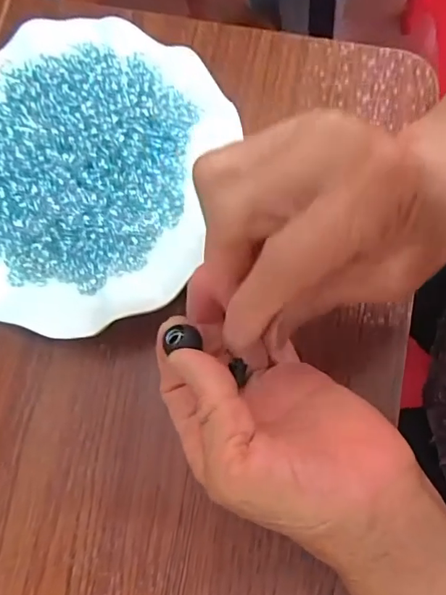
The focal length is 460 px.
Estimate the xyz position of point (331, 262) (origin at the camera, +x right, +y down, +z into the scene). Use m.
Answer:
(0.037, -0.011, 0.158)

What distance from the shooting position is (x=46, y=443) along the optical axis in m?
0.265

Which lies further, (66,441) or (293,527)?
(66,441)

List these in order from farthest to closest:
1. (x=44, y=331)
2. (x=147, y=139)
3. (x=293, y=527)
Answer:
(x=147, y=139)
(x=44, y=331)
(x=293, y=527)

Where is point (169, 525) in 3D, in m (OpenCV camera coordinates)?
(-0.029, 0.123, 0.235)

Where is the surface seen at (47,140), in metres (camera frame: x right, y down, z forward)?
(-0.088, -0.076, 0.286)

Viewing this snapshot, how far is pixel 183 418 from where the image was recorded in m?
0.208

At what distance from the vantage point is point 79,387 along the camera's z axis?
0.275m

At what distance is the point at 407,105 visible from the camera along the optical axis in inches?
12.37

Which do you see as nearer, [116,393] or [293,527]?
[293,527]

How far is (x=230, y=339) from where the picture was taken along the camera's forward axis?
7.24 inches

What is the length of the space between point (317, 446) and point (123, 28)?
0.279 meters

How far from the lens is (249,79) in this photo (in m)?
0.333

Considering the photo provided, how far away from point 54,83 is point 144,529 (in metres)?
0.251

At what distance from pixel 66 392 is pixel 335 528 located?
0.181 metres

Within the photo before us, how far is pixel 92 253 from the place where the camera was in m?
0.283

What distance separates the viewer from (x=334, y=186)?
158mm

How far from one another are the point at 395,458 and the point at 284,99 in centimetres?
24.8

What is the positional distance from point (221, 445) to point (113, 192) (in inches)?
6.88

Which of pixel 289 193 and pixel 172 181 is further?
pixel 172 181

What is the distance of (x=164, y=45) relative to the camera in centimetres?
32.0

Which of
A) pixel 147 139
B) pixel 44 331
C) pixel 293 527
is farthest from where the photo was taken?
pixel 147 139

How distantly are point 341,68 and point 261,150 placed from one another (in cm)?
19.5
